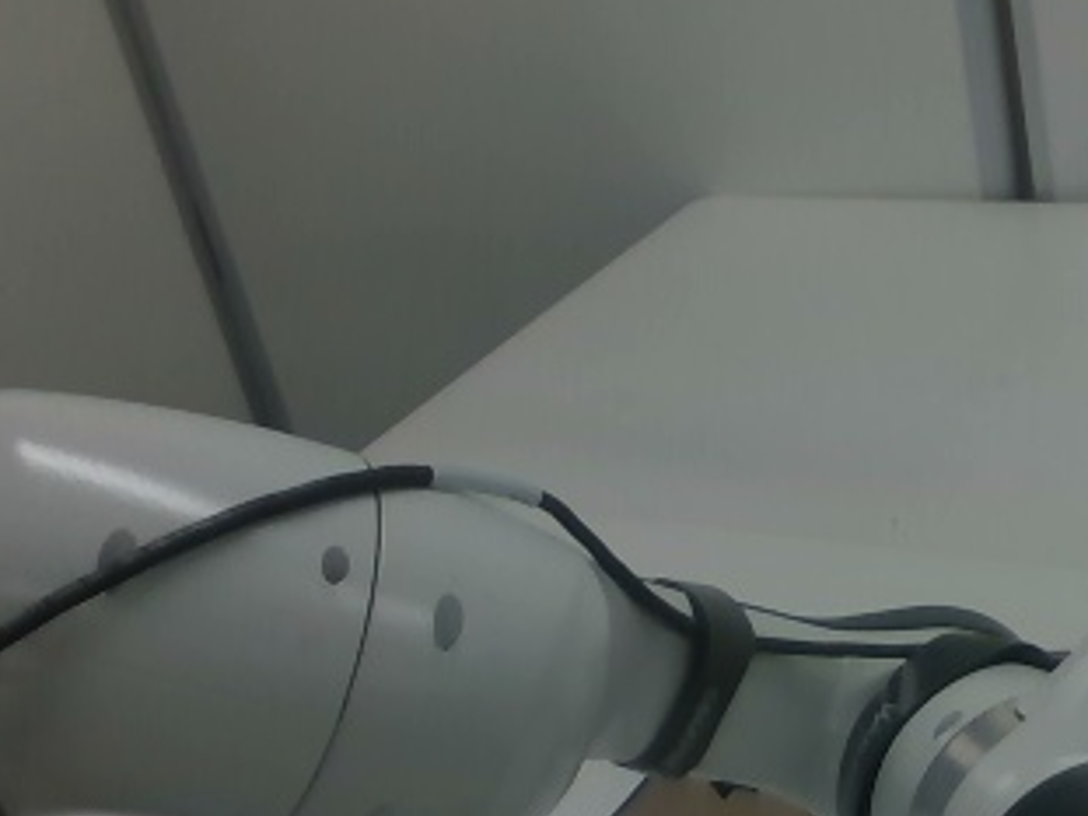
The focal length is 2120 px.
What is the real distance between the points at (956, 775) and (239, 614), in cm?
24.8
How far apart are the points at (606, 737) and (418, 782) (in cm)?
14.9
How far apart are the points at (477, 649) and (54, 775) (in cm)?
10.7
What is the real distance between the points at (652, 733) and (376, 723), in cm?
18.0
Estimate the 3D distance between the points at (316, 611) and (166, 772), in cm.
5.5
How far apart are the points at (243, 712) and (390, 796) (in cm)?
4.4
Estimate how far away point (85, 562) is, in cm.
50.6
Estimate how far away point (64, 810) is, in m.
0.53
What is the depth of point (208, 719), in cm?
52.2
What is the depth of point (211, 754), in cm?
52.7
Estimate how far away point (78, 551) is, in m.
0.51
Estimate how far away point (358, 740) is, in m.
0.53
